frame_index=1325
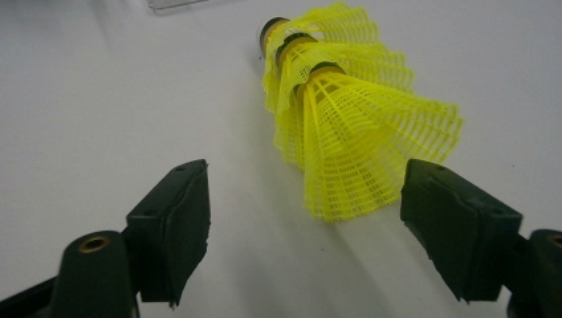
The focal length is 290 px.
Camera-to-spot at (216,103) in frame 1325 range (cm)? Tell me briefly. 17.0 cm or so.
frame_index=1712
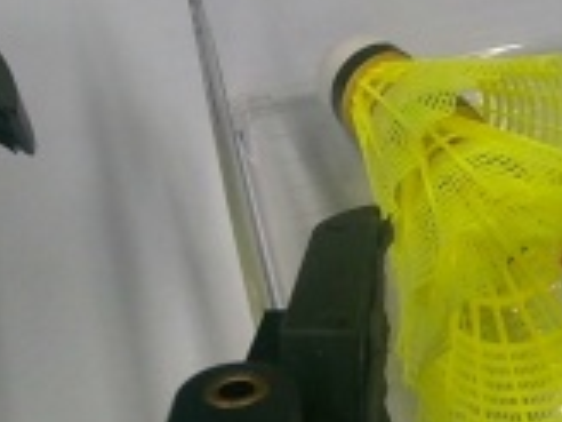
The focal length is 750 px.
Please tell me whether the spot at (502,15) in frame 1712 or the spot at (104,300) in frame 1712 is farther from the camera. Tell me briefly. That would be the spot at (502,15) in frame 1712.
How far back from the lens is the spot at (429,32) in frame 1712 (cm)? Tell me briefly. The depth is 25.5 cm.
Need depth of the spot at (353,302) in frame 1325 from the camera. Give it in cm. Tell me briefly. About 11.2 cm from the camera.
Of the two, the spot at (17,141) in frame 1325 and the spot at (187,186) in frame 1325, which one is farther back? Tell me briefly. It's the spot at (17,141) in frame 1325.
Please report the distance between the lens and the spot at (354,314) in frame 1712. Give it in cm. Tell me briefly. Its depth is about 7.5 cm.
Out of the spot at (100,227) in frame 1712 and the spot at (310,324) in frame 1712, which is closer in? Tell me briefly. The closer one is the spot at (310,324) in frame 1712.
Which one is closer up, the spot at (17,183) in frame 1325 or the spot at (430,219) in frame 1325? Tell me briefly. The spot at (430,219) in frame 1325 is nearer the lens.
